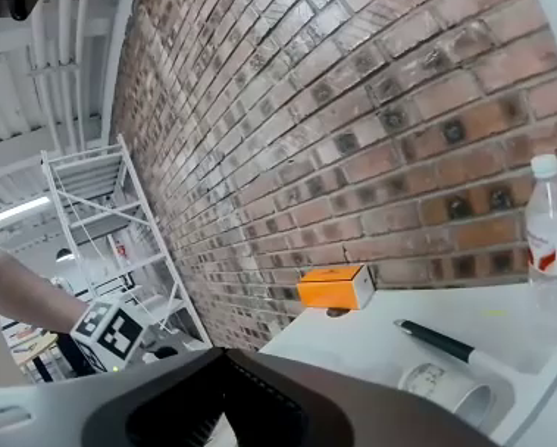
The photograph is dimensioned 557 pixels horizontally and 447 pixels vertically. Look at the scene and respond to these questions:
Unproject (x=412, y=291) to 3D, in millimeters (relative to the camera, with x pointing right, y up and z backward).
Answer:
(303, -145, -462)

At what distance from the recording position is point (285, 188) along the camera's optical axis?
626mm

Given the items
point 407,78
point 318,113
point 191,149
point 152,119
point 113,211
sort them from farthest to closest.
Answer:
1. point 113,211
2. point 152,119
3. point 191,149
4. point 318,113
5. point 407,78

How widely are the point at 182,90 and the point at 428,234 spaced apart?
94.1 centimetres

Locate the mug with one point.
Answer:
(451, 387)

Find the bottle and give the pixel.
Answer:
(551, 240)

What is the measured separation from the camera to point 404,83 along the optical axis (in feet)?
1.181

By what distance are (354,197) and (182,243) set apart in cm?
108.4

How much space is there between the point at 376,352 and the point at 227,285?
0.842 meters

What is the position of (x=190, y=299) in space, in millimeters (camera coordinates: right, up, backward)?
(-667, -586, -1549)

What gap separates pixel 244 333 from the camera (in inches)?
43.17

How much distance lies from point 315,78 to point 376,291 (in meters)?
0.510

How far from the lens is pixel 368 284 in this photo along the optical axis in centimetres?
50.9

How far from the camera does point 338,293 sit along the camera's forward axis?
1.622 ft

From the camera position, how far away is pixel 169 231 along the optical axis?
1.374 metres

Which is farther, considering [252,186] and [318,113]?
[252,186]

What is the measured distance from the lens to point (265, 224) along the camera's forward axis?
0.730 meters

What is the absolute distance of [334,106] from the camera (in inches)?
18.24

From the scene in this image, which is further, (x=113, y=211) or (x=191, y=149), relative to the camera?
(x=113, y=211)
